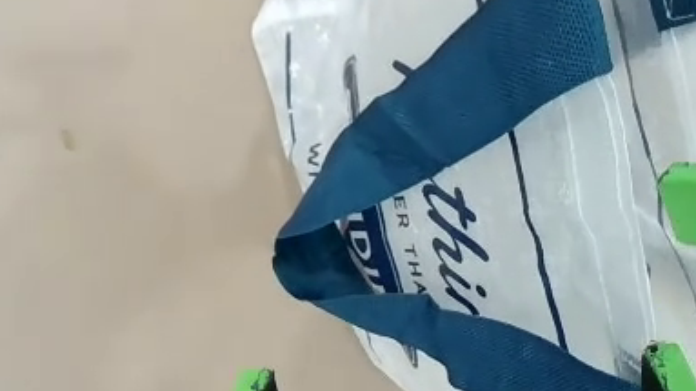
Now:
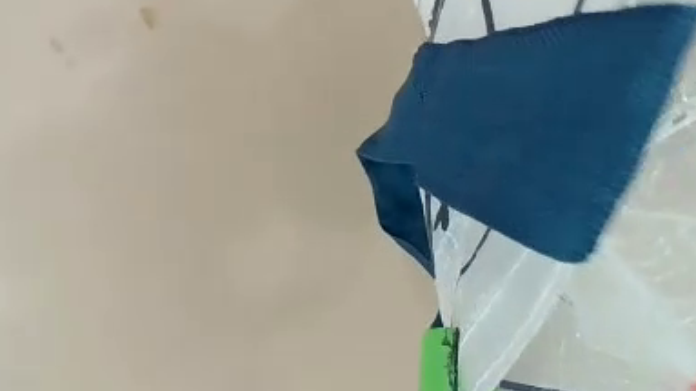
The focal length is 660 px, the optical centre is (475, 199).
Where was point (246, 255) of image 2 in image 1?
[120, 372]
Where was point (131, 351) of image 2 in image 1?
out of view
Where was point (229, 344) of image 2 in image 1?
out of view
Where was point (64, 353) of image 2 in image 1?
out of view
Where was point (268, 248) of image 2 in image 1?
[140, 370]
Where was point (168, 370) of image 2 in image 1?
out of view
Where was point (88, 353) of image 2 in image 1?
out of view
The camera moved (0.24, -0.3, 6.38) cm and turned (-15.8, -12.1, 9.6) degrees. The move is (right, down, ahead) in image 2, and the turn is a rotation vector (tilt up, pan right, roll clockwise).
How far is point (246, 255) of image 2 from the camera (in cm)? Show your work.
Match in image 1: (120, 372)
Lens distortion: too large to triangulate
Depth ≈ 37.0 cm
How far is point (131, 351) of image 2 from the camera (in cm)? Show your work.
Match in image 1: out of view, so can't triangulate
Depth ≈ 37.4 cm
